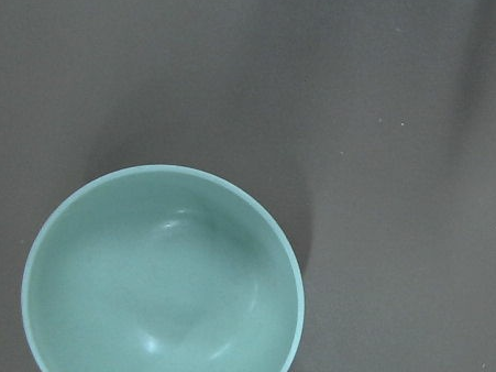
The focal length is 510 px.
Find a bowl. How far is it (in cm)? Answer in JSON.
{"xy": [163, 290], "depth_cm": 29.0}
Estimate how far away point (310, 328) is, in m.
0.301
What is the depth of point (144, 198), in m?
0.263
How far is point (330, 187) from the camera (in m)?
0.294
